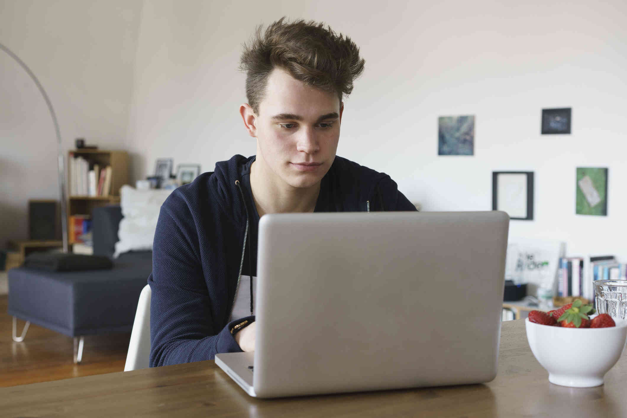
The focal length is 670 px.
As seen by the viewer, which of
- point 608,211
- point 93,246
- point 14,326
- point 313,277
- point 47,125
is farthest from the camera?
point 47,125

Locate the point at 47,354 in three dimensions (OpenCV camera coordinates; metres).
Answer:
(-1.49, 0.81, 3.72)

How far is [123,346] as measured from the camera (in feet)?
13.0

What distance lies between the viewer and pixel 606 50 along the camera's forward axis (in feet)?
10.4

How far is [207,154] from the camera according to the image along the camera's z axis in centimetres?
542

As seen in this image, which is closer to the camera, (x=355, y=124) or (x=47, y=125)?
(x=355, y=124)

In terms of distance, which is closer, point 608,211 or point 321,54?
point 321,54

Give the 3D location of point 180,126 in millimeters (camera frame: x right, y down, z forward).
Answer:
(-1149, -710, 5738)

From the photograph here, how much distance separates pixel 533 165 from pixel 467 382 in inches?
108

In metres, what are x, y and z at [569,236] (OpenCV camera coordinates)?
(1.29, 0.14, 3.34)

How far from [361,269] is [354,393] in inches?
6.7

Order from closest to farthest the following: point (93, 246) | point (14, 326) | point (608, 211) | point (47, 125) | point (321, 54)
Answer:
point (321, 54), point (608, 211), point (14, 326), point (93, 246), point (47, 125)

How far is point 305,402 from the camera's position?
826mm

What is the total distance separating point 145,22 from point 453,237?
5870 mm

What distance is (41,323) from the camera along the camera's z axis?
3697 millimetres

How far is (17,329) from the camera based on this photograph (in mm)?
4336

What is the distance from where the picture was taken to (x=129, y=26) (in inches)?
244

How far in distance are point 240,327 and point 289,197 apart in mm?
603

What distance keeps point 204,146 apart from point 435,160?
89.3 inches

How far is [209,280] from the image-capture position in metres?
1.39

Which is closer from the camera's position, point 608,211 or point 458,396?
point 458,396

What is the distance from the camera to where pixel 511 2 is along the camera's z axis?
347 cm

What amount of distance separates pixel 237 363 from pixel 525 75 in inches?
115
